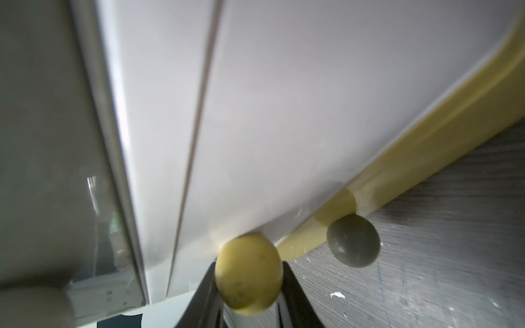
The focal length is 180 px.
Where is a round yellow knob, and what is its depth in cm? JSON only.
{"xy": [248, 272], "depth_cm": 7.4}
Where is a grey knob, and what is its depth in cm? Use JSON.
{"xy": [352, 243], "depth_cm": 10.1}
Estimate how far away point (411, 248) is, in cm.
11.3
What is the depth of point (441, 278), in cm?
10.1
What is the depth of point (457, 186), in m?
0.095
